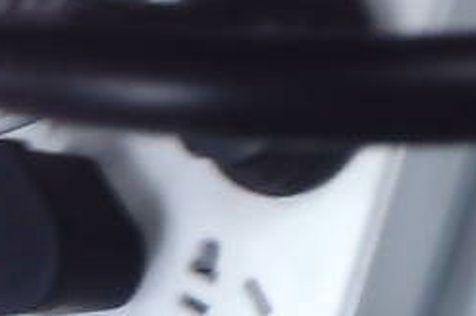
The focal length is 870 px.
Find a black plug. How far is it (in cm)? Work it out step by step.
Position in the image: (39, 228)
Opposite edges: (30, 148), (40, 313)
Span in the image = √((40 - 30)² + (313 - 148)²) = 165 px
True span ≈ 3.1 cm
Depth = focal length × true span / span in the image = 870 × 3.1 / 165 = 16.3 cm
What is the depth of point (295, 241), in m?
0.14
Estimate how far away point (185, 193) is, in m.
0.16
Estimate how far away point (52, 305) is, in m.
0.16
